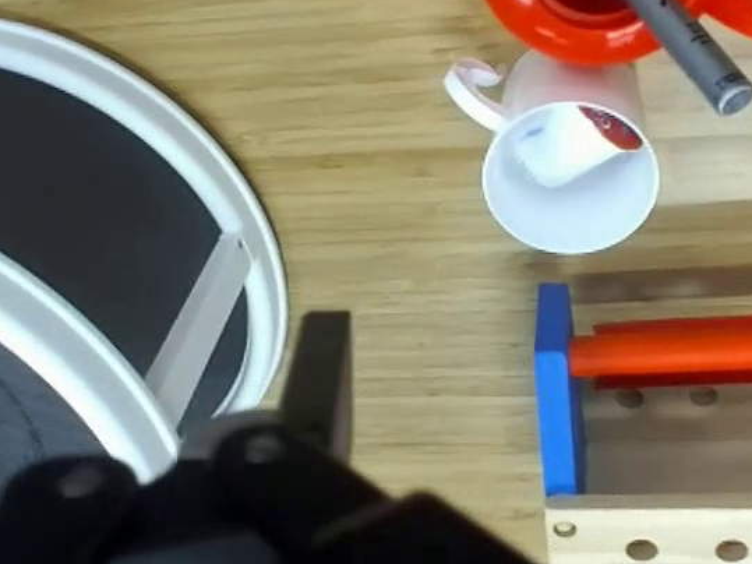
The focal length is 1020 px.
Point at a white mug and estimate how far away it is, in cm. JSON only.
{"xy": [572, 172], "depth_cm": 45.8}
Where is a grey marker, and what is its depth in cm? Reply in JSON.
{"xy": [689, 46], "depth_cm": 35.1}
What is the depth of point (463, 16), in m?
0.485
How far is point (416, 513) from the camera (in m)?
0.096
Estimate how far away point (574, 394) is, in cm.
51.1
